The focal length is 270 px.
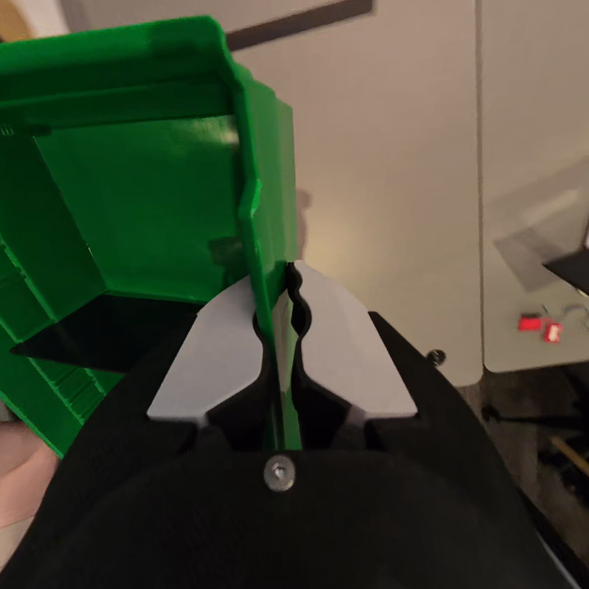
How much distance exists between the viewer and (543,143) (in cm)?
40.7

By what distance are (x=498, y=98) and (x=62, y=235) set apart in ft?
1.806

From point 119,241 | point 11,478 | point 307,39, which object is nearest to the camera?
point 119,241

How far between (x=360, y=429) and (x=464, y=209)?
1.474 feet

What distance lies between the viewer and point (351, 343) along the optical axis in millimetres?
85

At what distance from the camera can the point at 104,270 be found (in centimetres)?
22.2

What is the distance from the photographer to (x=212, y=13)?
33.5 centimetres

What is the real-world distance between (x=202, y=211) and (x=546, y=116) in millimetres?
517

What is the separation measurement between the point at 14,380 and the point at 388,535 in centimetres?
25.8

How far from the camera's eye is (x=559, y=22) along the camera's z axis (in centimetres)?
36.0

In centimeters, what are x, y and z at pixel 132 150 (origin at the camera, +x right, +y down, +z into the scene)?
(-10.2, -9.2, 16.2)

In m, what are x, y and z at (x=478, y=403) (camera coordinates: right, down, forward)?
(0.862, 0.507, 1.348)

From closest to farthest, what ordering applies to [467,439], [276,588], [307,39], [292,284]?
[276,588] → [467,439] → [292,284] → [307,39]

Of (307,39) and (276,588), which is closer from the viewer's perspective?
(276,588)

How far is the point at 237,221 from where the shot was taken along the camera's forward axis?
0.177 metres

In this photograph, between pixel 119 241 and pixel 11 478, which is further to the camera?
pixel 11 478

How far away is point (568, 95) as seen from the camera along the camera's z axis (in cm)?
38.7

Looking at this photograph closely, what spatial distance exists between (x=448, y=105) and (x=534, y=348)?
17.37 inches

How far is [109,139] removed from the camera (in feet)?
0.529

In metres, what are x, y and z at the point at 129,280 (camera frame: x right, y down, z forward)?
(-0.140, -0.013, 0.223)

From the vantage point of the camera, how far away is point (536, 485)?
4.896ft

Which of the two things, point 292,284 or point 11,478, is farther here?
point 11,478

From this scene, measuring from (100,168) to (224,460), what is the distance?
205 millimetres
